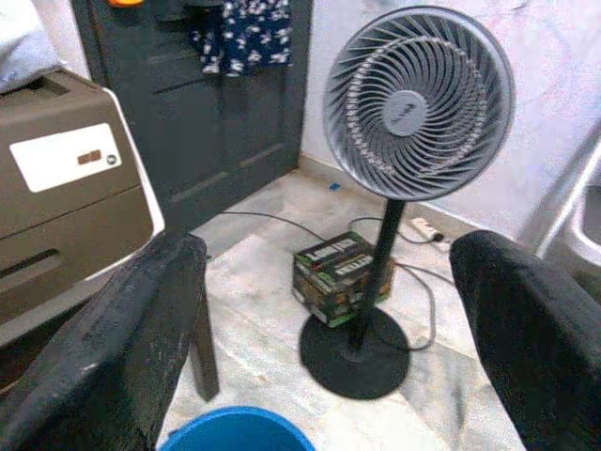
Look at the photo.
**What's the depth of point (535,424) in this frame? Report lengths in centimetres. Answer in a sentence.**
It's about 6.9 cm away.

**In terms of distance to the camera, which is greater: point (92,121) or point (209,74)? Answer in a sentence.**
I'd go with point (209,74).

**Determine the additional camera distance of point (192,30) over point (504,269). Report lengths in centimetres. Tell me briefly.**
Around 90.4 cm deeper.

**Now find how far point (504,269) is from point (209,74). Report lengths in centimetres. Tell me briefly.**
Straight line: 114.2 cm.

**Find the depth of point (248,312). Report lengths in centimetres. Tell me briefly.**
103.7 cm or so.

